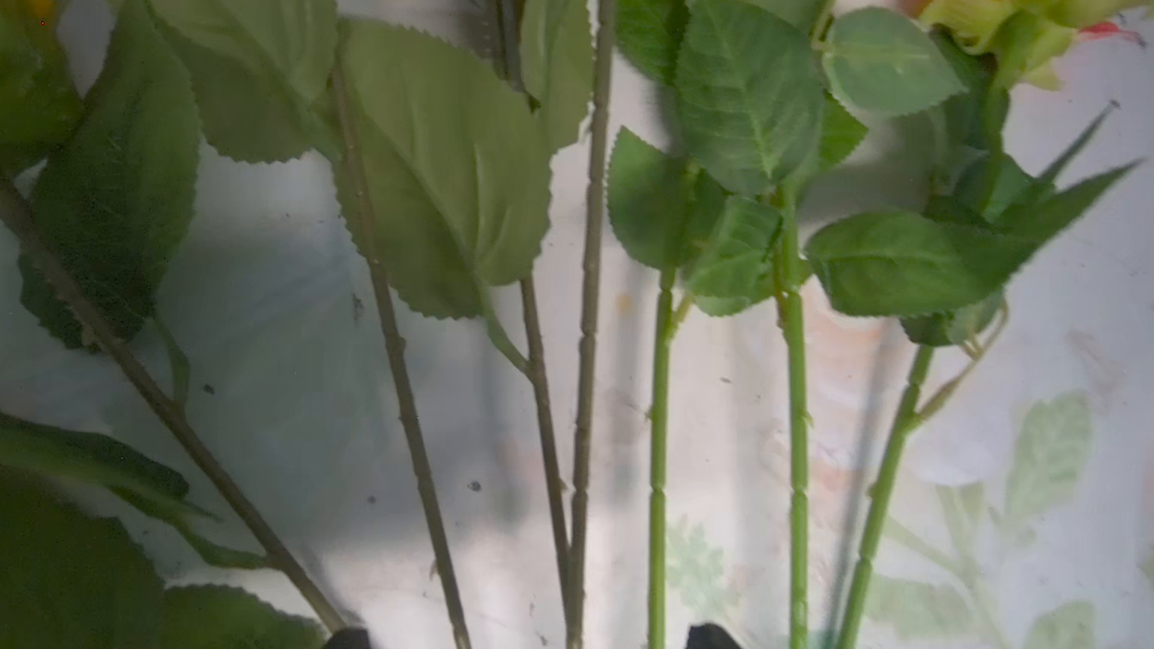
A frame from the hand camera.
* **the big leaf at 751,93 width, estimated:** 4.2 centimetres
* **camera depth of the big leaf at 751,93:** 14.9 centimetres
